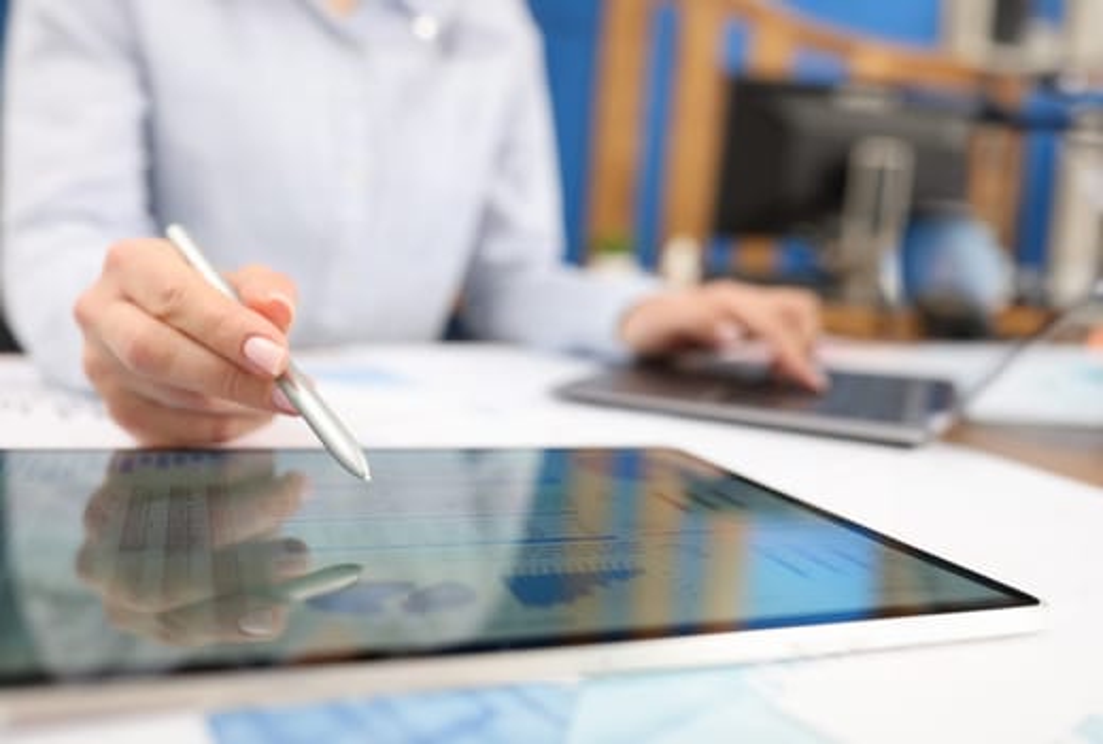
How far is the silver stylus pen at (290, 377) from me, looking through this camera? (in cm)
I'd estimate 62.4cm.
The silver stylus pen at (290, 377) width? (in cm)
Best guess: 0.9cm.
